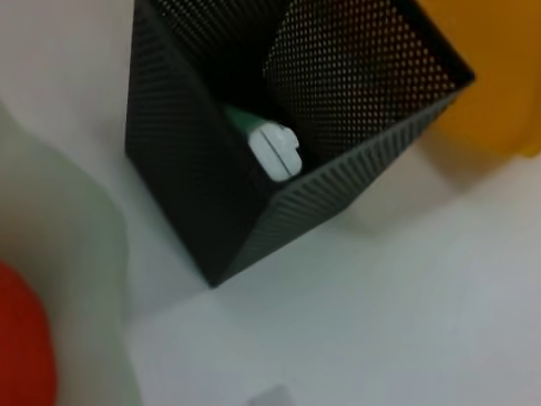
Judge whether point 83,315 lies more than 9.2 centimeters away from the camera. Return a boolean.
True
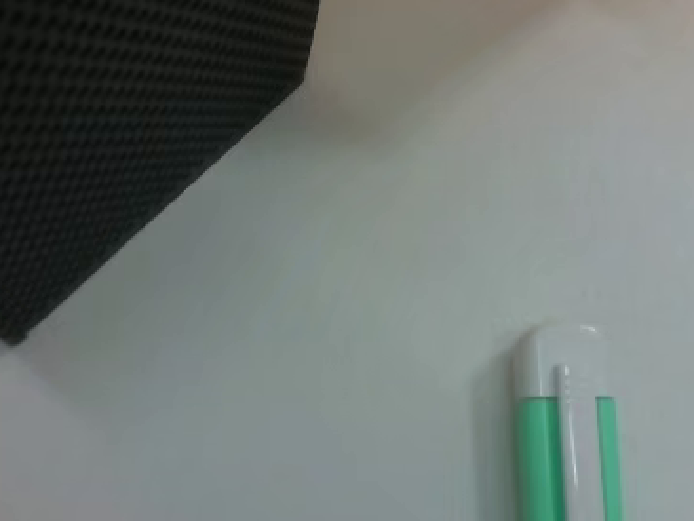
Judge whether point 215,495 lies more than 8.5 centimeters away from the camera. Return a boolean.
True
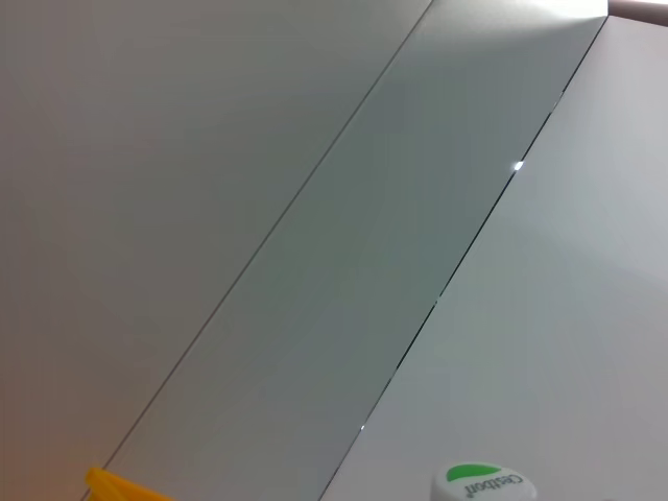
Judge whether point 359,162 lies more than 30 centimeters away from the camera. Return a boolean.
True
